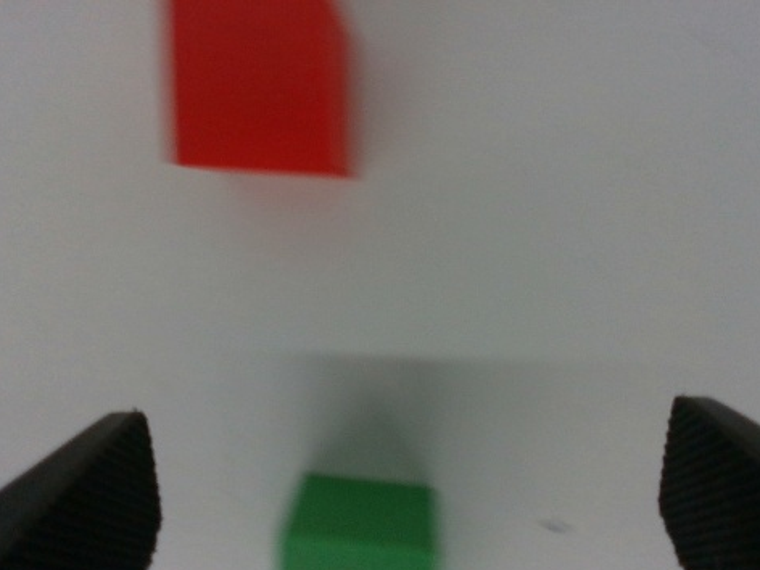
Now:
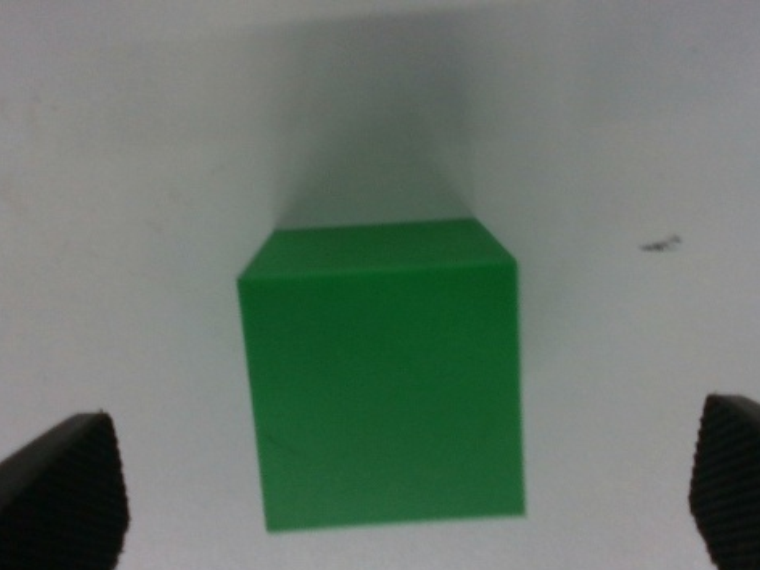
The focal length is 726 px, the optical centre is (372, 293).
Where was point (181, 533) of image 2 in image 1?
out of view
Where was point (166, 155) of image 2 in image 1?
[249, 425]
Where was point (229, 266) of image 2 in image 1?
[276, 499]
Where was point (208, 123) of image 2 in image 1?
[279, 411]
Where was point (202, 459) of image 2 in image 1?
out of view
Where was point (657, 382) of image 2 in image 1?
out of view
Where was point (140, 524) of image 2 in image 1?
out of view
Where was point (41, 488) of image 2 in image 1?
on the gripper
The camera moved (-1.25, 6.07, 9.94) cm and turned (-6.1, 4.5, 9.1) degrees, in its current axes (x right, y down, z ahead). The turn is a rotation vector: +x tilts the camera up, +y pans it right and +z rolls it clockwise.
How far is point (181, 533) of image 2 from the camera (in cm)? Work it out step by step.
Same point in image 1: out of view, so can't triangulate
Depth by eye ≈ 19.3 cm
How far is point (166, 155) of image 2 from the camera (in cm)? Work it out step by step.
Same point in image 1: (249, 425)
Lens distortion: small
Without the rotation = (249, 425) rotated by (6.1, -4.5, -9.1) degrees = (208, 370)
Shift in y = 370 − 155 = 215 px
Pixels from centre = 370 − 293 = 77 px
Depth = (focal length × move down − pixels from centre × move ahead) ÷ shift = (726 × 6.07 − 77 × 9.94) ÷ 215 = (4406.82 − 765.38) ÷ 215 = 3641.44 ÷ 215 = 16.9 cm
